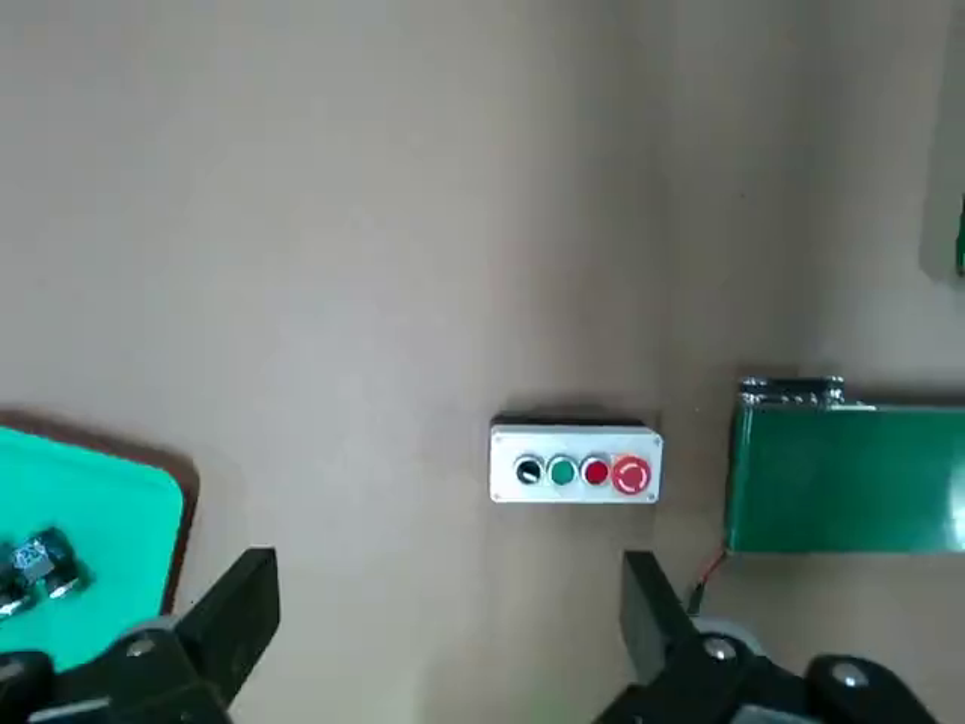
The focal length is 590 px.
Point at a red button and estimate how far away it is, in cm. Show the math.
Position in the image: (631, 471)
Opposite edges: (612, 475), (650, 475)
Apparent span = 650 - 612 = 38 px
Real span: about 3.7 cm
Distance from the camera = focal length * real span / apparent span = 590 * 3.7 / 38 = 57.4 cm
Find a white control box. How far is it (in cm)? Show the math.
Position in the image: (540, 463)
Opposite edges: (490, 463), (661, 463)
Apparent span = 661 - 490 = 171 px
Real span: about 16.9 cm
Distance from the camera = focal length * real span / apparent span = 590 * 16.9 / 171 = 58.3 cm
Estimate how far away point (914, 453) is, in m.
0.590
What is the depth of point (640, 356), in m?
0.634
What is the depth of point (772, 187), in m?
0.610
